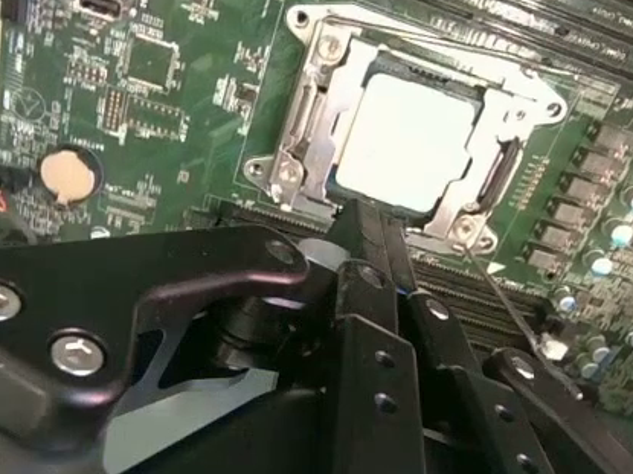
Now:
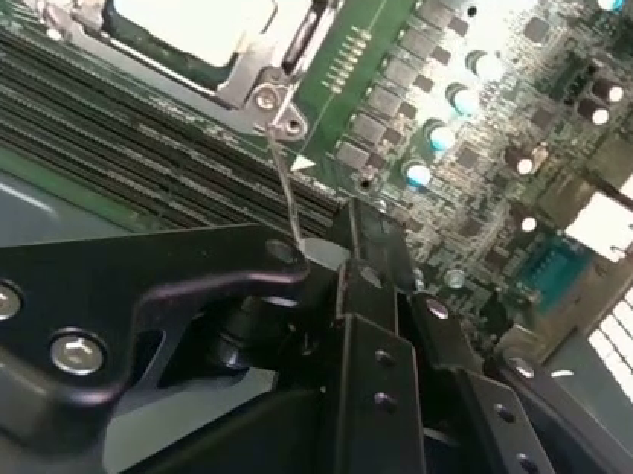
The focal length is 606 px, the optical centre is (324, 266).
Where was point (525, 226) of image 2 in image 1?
out of view
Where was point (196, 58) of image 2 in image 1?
[406, 208]
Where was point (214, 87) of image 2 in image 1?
[421, 226]
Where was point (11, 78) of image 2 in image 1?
hidden
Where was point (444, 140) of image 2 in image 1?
[624, 235]
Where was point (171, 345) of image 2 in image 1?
on the gripper
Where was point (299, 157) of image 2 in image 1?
[491, 264]
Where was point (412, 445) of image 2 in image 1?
on the gripper
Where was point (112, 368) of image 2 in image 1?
on the gripper
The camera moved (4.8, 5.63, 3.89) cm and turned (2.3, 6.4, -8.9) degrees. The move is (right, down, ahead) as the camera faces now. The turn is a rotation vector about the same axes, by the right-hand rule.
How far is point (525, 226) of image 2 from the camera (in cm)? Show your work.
Match in image 1: out of view, so can't triangulate
Depth by eye ≈ 21.4 cm
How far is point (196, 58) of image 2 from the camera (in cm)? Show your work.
Match in image 1: (406, 208)
Lens distortion: small
With the camera's turn undone = (406, 208) rotated by (-2.3, -6.4, 8.9) degrees = (344, 241)
Disparity in y = 241 - 58 = 183 px
Pixels from centre = 241 - 266 = -25 px
Depth = (focal length * move down - pixels from centre * move ahead) / disparity = (606 * 5.63 - (-25) * 3.89) / 183 = (3411.78 - (-97.25)) / 183 = 3509.03 / 183 = 19.2 cm
